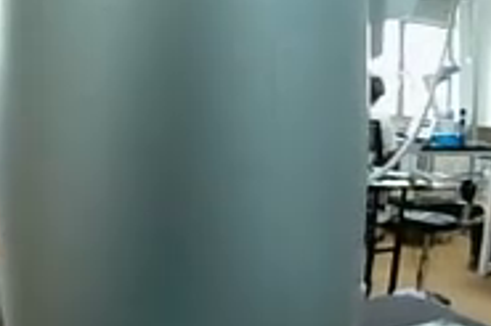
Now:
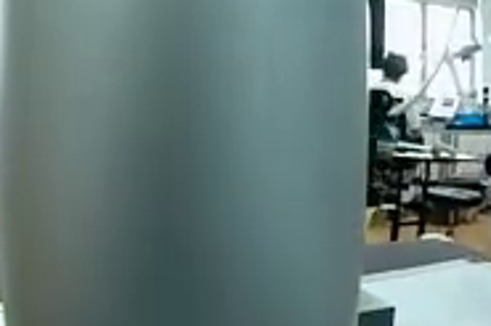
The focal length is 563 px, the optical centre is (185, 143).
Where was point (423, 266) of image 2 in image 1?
out of view
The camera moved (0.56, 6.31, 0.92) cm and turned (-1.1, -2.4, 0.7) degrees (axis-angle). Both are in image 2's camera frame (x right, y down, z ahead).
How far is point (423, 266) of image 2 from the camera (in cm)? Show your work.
Same point in image 1: out of view, so can't triangulate
Depth ~ 57.2 cm
